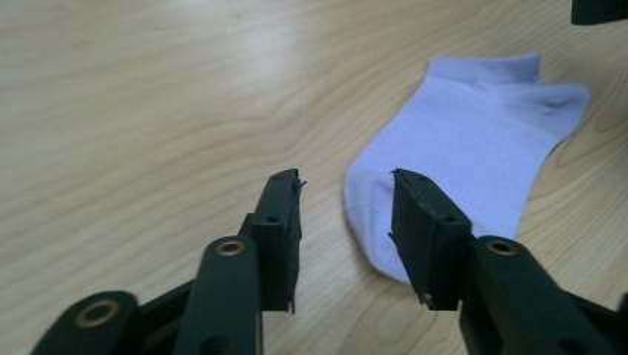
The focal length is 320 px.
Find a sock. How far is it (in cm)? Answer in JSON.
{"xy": [476, 129], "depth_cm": 18.8}
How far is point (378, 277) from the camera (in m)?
0.136
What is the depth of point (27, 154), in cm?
15.3
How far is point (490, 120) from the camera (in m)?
0.193
